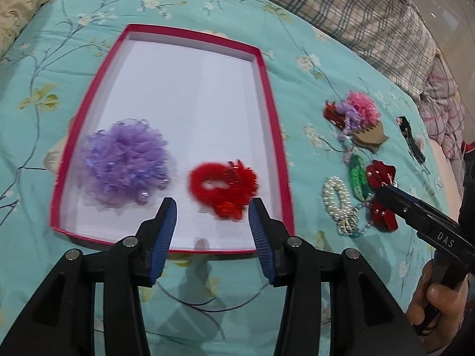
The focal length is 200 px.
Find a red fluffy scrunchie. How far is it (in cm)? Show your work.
Position in the image: (228, 201)
Opposite edges: (208, 205), (240, 161)
Size in pixels = √((240 − 208)² + (205 − 161)²) = 54 px
Actual size ≈ 5.3 cm
Distance from the camera = focal length × actual size / size in pixels = 200 × 5.3 / 54 = 19.6 cm
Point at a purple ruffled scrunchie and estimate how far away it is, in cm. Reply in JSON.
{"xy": [125, 158], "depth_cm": 15.6}
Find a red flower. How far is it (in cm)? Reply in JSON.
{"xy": [379, 173], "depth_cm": 25.5}
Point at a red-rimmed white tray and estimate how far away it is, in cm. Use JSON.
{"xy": [202, 88], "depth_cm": 25.4}
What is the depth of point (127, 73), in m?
0.23
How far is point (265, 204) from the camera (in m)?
0.20
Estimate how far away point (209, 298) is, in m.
0.14
